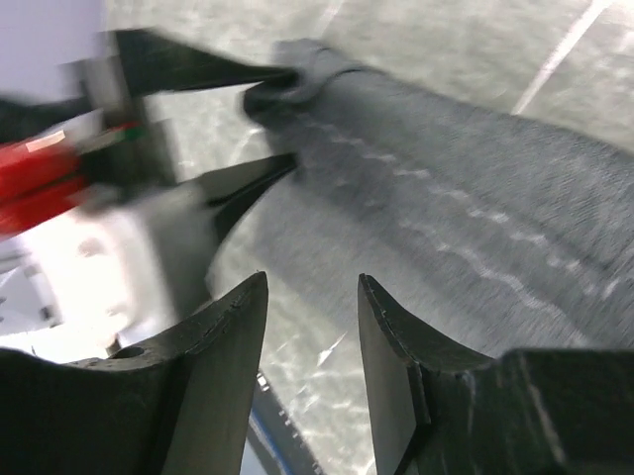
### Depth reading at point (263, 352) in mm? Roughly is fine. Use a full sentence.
From the viewpoint of this photo, point (263, 352) is 395 millimeters away.

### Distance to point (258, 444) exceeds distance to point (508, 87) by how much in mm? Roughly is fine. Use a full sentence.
The camera's distance to point (258, 444) is greater than its distance to point (508, 87) by 290 millimeters.

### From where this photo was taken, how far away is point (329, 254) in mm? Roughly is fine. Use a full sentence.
The camera depth at point (329, 254) is 279 millimeters.

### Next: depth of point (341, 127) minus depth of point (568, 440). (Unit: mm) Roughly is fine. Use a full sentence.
Along the optical axis, point (341, 127) is offset behind point (568, 440) by 199 millimeters.

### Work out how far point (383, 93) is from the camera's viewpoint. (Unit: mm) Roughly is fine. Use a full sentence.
Measured from the camera, point (383, 93) is 204 millimeters away.

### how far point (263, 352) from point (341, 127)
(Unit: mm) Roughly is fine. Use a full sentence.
The straight-line distance between point (263, 352) and point (341, 127) is 258 millimeters.

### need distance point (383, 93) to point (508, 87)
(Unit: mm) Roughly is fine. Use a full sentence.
Going straight from point (383, 93) to point (508, 87) covers 63 millimeters.

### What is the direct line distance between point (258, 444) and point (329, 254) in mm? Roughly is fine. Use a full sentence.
As the crow flies, point (258, 444) to point (329, 254) is 302 millimeters.

